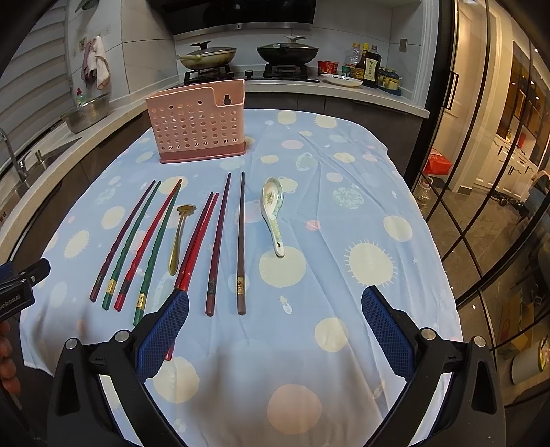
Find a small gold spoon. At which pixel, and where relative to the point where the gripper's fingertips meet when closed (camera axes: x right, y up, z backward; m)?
(179,234), offset (-0.128, 0.032, -0.129)

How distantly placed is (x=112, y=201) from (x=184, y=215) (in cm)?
17.3

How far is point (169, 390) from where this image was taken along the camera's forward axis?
13.4 centimetres

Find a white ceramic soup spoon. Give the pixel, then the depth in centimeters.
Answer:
(273, 210), 28.7 centimeters

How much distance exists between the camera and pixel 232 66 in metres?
1.084

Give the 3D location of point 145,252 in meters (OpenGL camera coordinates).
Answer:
(-0.168, -0.027, -0.237)

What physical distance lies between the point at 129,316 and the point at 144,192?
22.4 cm

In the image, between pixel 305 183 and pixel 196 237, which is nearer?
pixel 196 237

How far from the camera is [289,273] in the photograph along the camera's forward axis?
227 mm

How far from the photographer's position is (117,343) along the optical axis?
5.7 centimetres

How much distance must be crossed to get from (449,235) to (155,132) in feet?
6.058

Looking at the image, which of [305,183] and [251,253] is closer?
[251,253]

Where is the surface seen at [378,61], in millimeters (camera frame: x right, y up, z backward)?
(553, 916, -776)

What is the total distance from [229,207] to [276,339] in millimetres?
189

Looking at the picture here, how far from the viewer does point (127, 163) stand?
0.396 metres

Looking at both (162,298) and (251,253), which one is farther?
(251,253)

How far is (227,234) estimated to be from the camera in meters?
0.261

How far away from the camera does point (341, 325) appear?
18.7 cm

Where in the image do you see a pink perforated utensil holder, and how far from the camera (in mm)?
[198,126], 337 mm

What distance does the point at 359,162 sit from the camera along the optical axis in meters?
0.398
